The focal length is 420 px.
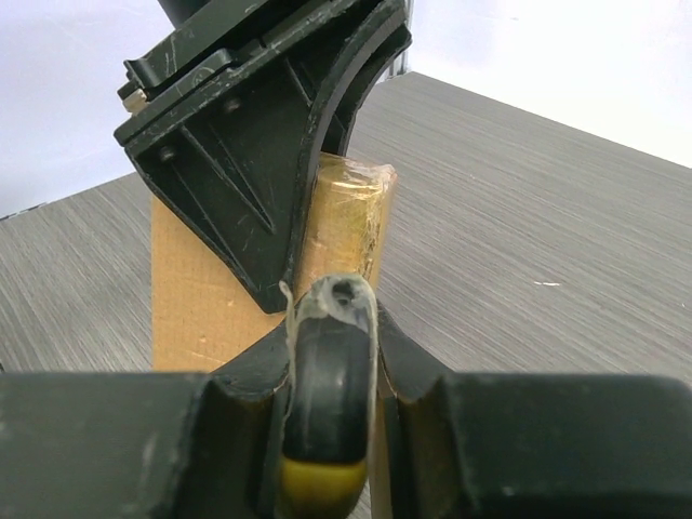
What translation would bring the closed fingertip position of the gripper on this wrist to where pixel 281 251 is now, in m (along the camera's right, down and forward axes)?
(-0.021, -0.021, 0.006)

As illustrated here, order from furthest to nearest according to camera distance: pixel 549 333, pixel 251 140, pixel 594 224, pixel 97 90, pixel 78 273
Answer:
pixel 97 90
pixel 594 224
pixel 78 273
pixel 549 333
pixel 251 140

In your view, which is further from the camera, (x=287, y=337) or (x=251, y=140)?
(x=251, y=140)

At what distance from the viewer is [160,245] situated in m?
0.169

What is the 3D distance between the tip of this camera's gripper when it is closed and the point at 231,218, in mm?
50

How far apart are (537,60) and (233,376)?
0.712m

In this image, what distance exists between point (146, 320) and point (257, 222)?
23.4 cm

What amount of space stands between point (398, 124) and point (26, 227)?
464mm

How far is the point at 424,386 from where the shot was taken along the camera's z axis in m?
0.073

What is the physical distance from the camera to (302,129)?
136 mm

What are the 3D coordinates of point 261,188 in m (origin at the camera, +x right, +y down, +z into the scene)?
(-0.030, -0.024, 0.146)

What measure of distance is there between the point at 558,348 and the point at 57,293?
0.411 metres

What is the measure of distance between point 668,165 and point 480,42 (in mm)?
340

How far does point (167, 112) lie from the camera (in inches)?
5.15

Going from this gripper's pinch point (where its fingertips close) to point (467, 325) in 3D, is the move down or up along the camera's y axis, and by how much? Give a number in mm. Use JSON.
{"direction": "down", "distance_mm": 36}

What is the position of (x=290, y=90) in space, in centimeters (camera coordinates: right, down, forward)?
(-1.8, -5.2, 13.0)

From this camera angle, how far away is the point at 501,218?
445 millimetres

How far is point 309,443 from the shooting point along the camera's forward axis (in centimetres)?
6.8

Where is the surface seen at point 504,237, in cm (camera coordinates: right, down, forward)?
(15.7, -2.2, 42.4)

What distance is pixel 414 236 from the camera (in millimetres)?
422

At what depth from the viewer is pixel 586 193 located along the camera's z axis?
488 millimetres

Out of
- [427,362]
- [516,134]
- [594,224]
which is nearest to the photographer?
[427,362]

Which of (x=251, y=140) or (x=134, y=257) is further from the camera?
(x=134, y=257)

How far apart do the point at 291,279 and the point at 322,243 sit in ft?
0.059

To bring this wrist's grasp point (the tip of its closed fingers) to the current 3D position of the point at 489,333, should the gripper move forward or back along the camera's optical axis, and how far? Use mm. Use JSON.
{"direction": "forward", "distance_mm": 185}

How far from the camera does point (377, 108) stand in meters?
0.644

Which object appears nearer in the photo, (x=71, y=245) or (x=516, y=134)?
(x=71, y=245)
